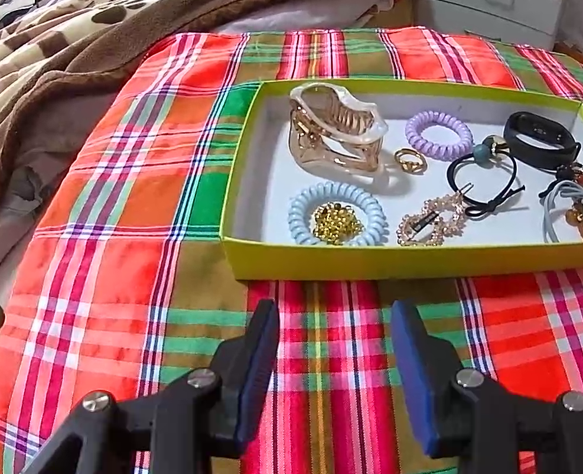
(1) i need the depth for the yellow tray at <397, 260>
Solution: 16.3 centimeters
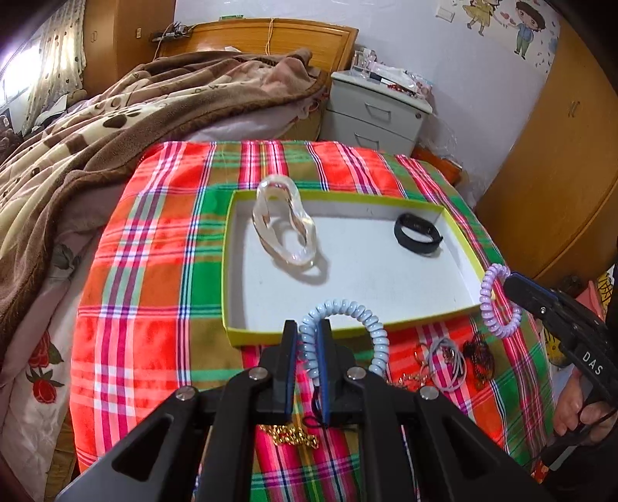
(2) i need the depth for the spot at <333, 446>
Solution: 13.8 centimeters
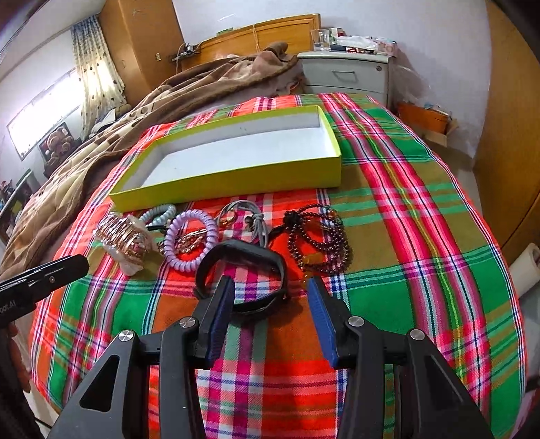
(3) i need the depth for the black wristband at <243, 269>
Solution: 15.2 centimeters
